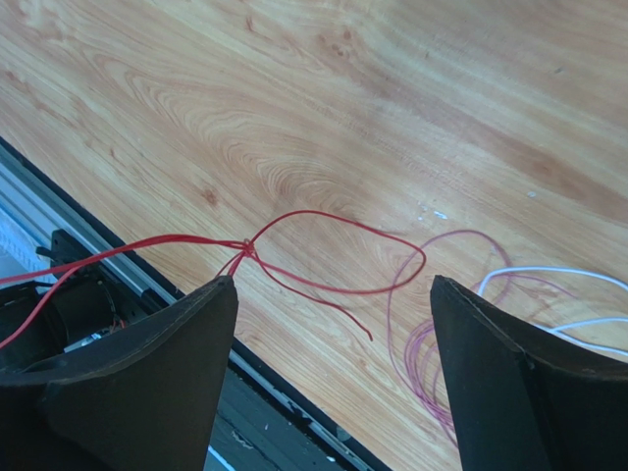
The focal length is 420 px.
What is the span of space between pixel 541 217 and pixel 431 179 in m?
0.066

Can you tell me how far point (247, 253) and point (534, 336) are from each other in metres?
0.293

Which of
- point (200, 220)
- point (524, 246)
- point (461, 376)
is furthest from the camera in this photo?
point (200, 220)

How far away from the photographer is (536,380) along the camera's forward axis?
0.067 meters

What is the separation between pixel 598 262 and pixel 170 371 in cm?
22.5

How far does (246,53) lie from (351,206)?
0.133 meters

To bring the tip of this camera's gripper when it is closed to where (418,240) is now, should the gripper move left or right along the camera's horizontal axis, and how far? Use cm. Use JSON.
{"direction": "right", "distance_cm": 6.2}

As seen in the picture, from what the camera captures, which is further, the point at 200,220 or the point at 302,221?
the point at 200,220

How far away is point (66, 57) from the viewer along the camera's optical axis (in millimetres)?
416

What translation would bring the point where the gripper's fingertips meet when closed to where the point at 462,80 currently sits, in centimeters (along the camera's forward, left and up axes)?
(8.2, -7.7, 10.3)

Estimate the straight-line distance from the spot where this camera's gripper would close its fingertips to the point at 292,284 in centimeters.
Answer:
19.8

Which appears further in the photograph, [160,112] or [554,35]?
[160,112]

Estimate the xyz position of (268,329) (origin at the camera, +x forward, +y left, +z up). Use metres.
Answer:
(0.376, 0.040, -0.083)

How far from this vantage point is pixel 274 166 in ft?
1.048

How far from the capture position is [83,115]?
0.428 meters

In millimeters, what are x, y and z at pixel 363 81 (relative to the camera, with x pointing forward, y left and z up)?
(262, -31, 96)

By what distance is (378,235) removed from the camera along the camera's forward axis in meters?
0.289

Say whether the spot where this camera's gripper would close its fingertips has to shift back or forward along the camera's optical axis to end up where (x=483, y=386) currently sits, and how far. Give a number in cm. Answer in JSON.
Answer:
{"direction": "back", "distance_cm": 5.6}

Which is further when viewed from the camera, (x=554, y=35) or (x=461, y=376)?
(x=554, y=35)

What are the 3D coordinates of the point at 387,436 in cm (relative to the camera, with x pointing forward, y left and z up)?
(33.9, -5.9, -16.2)

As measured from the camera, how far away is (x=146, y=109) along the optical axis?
14.84 inches

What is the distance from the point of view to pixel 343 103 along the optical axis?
274 mm

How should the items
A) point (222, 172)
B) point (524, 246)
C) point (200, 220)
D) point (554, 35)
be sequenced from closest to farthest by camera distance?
point (554, 35) → point (524, 246) → point (222, 172) → point (200, 220)

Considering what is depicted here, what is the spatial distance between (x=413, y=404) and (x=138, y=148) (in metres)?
0.326

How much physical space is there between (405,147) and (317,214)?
8.4 cm

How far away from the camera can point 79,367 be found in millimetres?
72

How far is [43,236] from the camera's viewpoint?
542 mm
